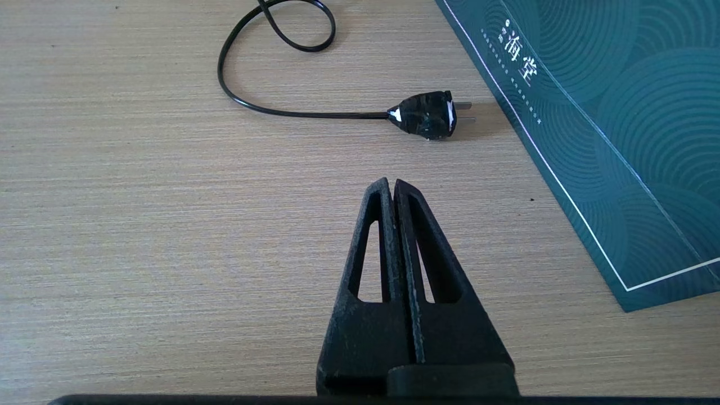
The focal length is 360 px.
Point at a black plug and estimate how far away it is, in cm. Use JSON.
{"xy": [423, 116], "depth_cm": 25.6}
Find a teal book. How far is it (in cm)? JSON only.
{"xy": [598, 68], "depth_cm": 20.4}
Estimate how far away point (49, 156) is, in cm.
24.8
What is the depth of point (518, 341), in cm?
21.6
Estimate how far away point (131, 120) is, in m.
0.263
